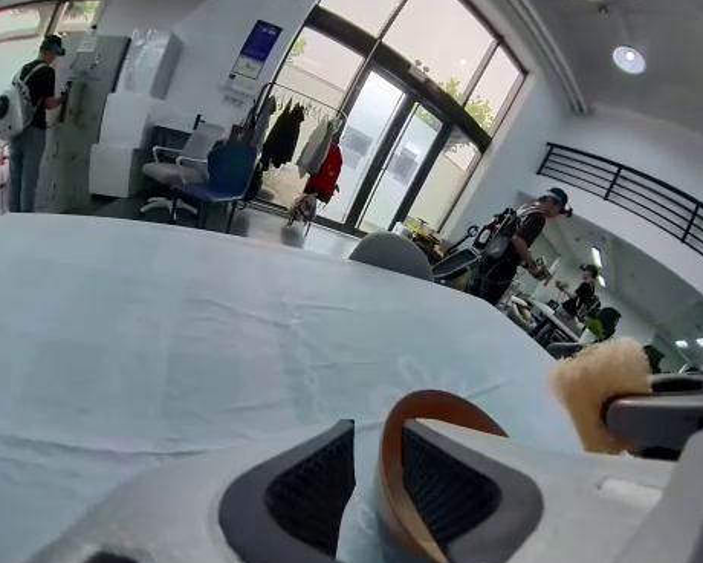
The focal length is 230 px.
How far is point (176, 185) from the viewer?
5.056 ft

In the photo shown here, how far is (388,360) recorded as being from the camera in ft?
0.774

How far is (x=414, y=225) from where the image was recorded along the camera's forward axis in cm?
375.4

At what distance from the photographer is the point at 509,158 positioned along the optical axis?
11.233 feet

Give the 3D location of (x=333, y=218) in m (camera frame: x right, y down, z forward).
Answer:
(-0.280, -0.992, 3.588)

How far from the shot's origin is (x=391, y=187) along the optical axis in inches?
142.61

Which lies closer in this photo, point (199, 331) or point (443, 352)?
point (199, 331)

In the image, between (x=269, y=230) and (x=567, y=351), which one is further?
(x=269, y=230)

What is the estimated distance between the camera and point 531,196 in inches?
148.14

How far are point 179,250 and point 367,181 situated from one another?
140.54 inches

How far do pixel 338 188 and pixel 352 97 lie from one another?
51.01 inches

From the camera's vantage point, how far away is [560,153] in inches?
128.26

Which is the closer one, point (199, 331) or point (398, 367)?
point (199, 331)

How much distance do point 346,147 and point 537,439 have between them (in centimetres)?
363.6

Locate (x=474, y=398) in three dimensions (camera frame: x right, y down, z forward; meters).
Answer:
(0.144, 0.138, 0.227)

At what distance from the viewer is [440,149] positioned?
3454 mm

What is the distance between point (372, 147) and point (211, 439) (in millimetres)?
3786

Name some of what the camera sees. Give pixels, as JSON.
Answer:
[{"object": "scrubber", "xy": [599, 389]}]
